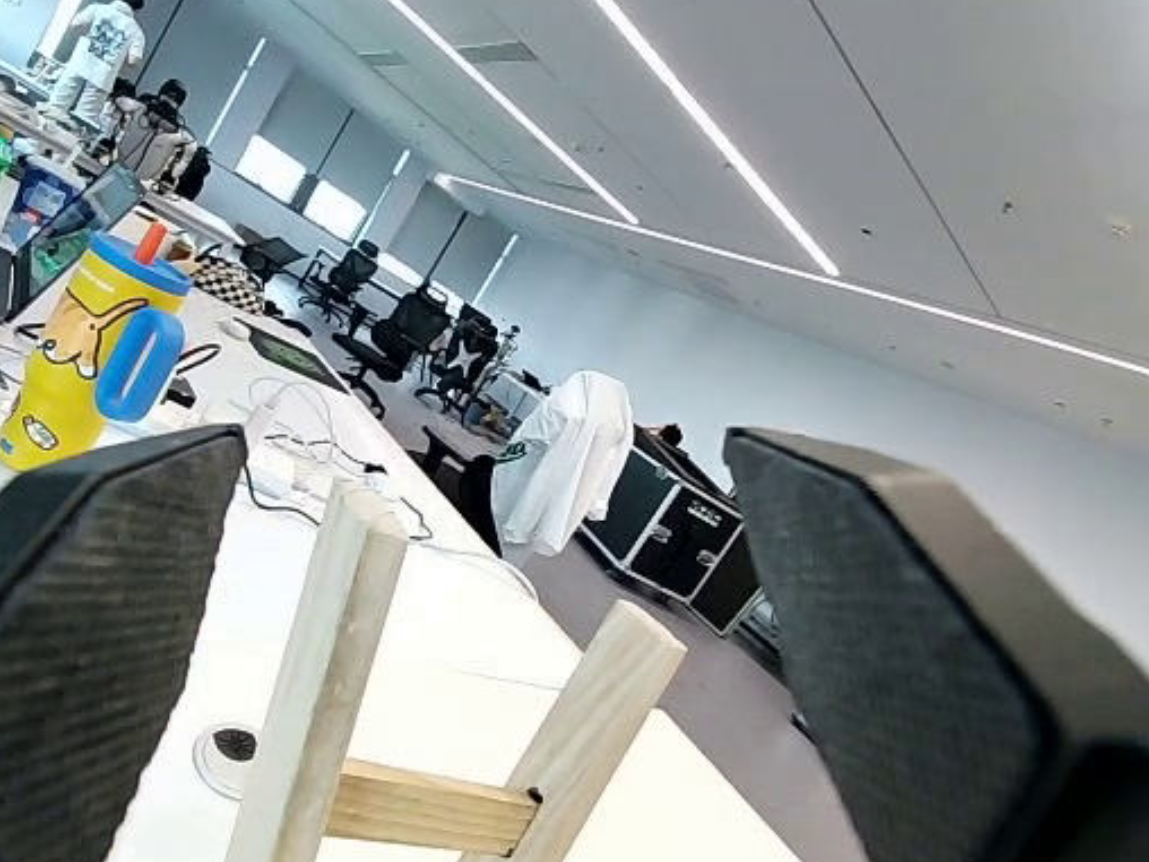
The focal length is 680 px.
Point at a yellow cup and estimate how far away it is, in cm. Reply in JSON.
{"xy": [111, 340], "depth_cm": 56.5}
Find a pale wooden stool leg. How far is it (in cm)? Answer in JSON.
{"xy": [575, 756], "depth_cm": 26.0}
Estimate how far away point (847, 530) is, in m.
0.069
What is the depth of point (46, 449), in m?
0.582
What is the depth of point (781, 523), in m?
0.081
